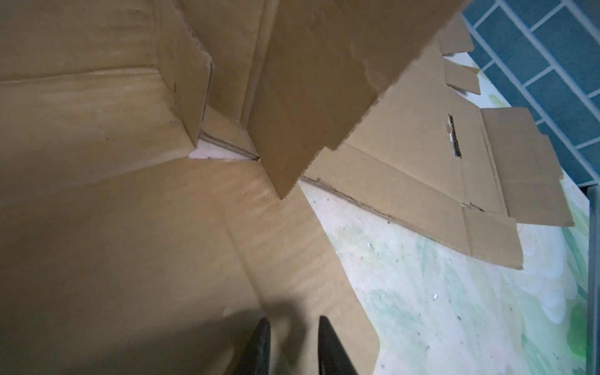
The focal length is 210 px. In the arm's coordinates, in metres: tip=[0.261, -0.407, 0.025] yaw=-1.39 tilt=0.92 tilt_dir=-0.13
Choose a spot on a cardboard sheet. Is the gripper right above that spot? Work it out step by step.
Cardboard sheet: pixel (147, 261)
Spot straight below the gripper: (280, 324)
Gap right in the picture: about -0.063 m
Gap up in the picture: about 0.026 m
Picture right, in the arm's axes = (cos(yaw), sin(yaw)) = (cos(-1.39), sin(-1.39)) = (0.180, -0.984)
Picture up, in the arm's axes = (-sin(yaw), cos(yaw)) = (0.984, 0.180)
Move = gap right * picture right + gap up * picture up = -0.063 * (0.180, -0.984) + 0.026 * (0.984, 0.180) = (0.014, 0.067) m
Target = tip + move = (0.261, -0.407) + (0.014, 0.067) = (0.275, -0.340) m
Distance to move = sqrt(0.014^2 + 0.067^2) = 0.068 m
Lined up (within 0.02 m)? 0.068 >= 0.02, so no
